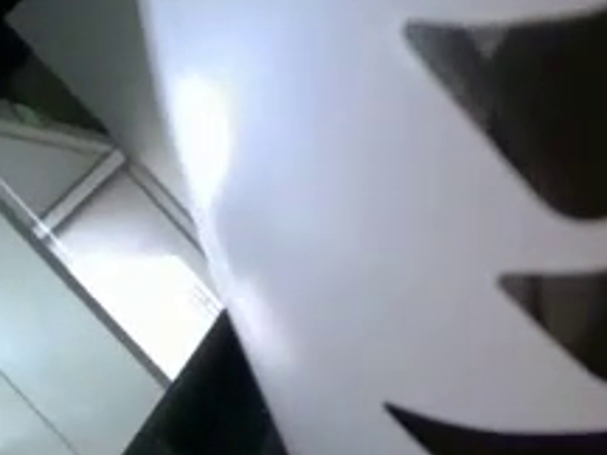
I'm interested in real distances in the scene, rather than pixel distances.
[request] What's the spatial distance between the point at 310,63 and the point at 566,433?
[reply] 2.7 centimetres.
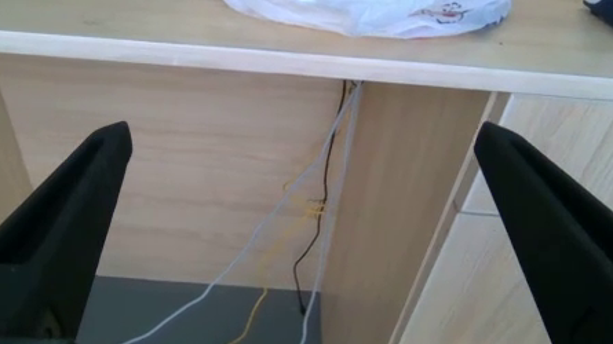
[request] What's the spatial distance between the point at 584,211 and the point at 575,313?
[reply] 2.2 centimetres.
